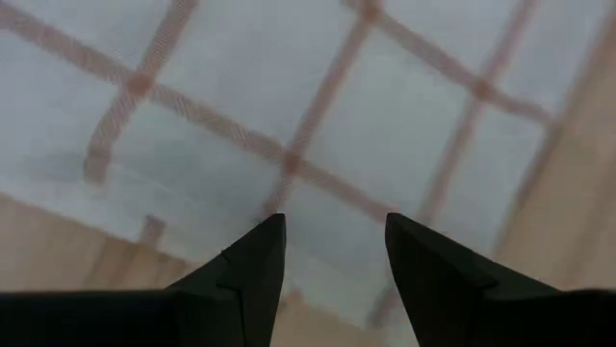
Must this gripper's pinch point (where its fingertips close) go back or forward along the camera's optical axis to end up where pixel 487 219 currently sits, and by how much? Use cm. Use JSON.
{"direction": "forward", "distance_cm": 3.6}

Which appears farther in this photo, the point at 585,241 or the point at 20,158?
the point at 585,241

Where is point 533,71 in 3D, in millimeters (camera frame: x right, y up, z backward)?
(101, 48, -140)

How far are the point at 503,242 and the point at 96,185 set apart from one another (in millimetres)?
175

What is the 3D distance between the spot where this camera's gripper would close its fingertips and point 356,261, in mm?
31

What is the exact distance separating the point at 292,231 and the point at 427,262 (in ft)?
0.20

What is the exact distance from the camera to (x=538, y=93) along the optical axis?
142 millimetres

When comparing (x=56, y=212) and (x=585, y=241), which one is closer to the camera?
(x=56, y=212)

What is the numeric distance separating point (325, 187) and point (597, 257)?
15.6cm

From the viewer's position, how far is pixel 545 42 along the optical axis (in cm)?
14.0

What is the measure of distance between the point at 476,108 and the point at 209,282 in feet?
0.43

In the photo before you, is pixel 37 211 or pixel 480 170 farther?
pixel 480 170

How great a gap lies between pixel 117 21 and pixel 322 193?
9.3cm

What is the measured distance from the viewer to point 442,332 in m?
0.07

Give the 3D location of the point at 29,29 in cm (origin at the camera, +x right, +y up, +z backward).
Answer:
(-8.8, 4.6, -9.7)

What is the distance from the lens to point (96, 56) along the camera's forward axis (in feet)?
0.34

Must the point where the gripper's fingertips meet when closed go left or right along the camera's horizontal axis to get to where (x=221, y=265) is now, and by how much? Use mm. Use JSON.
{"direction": "left", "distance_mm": 29}

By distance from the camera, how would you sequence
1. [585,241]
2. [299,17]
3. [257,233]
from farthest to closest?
[585,241], [299,17], [257,233]

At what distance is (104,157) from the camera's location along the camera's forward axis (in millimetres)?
107

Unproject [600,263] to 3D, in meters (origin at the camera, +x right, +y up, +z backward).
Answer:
(0.155, -0.046, -0.165)

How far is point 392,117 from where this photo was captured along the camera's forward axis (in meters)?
0.13

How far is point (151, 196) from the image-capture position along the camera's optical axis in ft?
0.37

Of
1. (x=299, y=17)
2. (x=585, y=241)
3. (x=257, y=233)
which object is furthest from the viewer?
(x=585, y=241)

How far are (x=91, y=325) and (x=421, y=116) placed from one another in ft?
0.42

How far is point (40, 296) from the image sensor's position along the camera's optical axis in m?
0.03

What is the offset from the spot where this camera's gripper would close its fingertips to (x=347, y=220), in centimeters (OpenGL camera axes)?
(0.5, 0.1, -2.0)

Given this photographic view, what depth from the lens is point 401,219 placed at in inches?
3.95
